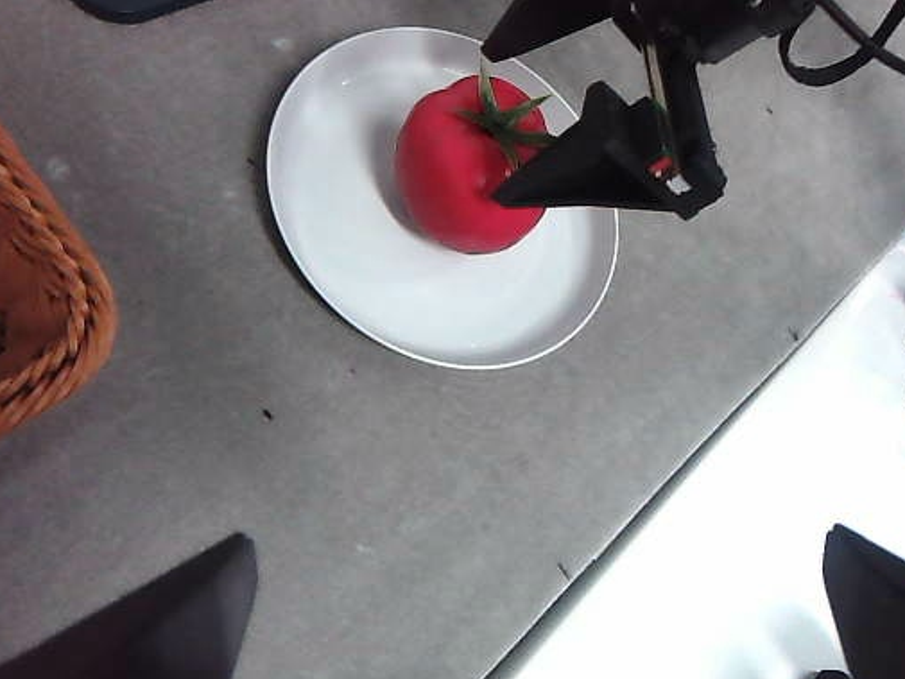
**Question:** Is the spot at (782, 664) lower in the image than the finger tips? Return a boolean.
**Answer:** true

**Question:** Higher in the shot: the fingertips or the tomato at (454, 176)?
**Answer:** the tomato at (454, 176)

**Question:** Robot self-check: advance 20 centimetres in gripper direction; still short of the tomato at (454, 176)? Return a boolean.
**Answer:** true

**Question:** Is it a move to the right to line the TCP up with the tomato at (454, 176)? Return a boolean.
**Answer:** false

